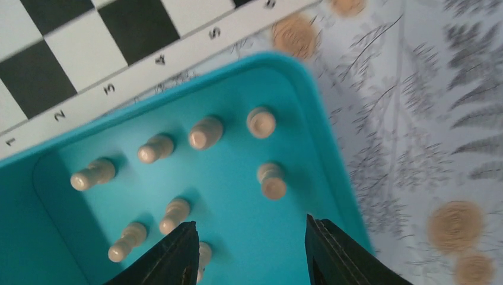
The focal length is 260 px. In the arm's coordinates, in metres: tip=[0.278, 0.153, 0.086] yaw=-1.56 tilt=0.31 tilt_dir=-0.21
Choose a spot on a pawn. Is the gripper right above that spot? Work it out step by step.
Pawn: at (98, 173)
Spot straight below the gripper: (251, 180)
Error right in the picture: about -0.092 m
Error up in the picture: about 0.010 m
Picture right, in the arm's axes = (cos(yaw), sin(yaw)) = (cos(-1.56), sin(-1.56)) = (0.011, -1.000)
Picture up, in the arm's axes = (-sin(yaw), cos(yaw)) = (1.000, 0.011)
Move = error right * picture right + error up * picture up = -0.092 * (0.011, -1.000) + 0.010 * (1.000, 0.011) = (0.009, 0.092) m
Goal = tip + move = (0.278, 0.153) + (0.009, 0.092) = (0.287, 0.245) m
Length of the move = sqrt(0.009^2 + 0.092^2) = 0.092 m
Lined up (within 0.02 m)? 0.092 >= 0.02, so no
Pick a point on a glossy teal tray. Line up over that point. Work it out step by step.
Glossy teal tray: at (63, 224)
Spot straight below the gripper: (251, 180)
Error right in the picture: about -0.129 m
Error up in the picture: about -0.030 m
Picture right, in the arm's axes = (cos(yaw), sin(yaw)) = (cos(-1.56), sin(-1.56)) = (0.011, -1.000)
Picture up, in the arm's axes = (-sin(yaw), cos(yaw)) = (1.000, 0.011)
Move = error right * picture right + error up * picture up = -0.129 * (0.011, -1.000) + (-0.030) * (1.000, 0.011) = (-0.031, 0.129) m
Goal = tip + move = (0.278, 0.153) + (-0.031, 0.129) = (0.247, 0.282) m
Length of the move = sqrt((-0.031)^2 + 0.129^2) = 0.133 m
Lined up already (within 0.02 m)? 0.133 >= 0.02, so no
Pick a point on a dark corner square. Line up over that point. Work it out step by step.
Dark corner square: at (137, 20)
Spot straight below the gripper: (251, 180)
Error right in the picture: about -0.067 m
Error up in the picture: about 0.101 m
Picture right, in the arm's axes = (cos(yaw), sin(yaw)) = (cos(-1.56), sin(-1.56)) = (0.011, -1.000)
Picture up, in the arm's axes = (-sin(yaw), cos(yaw)) = (1.000, 0.011)
Move = error right * picture right + error up * picture up = -0.067 * (0.011, -1.000) + 0.101 * (1.000, 0.011) = (0.100, 0.068) m
Goal = tip + move = (0.278, 0.153) + (0.100, 0.068) = (0.378, 0.221) m
Length of the move = sqrt(0.100^2 + 0.068^2) = 0.121 m
Lined up already (within 0.02 m)? 0.121 >= 0.02, so no
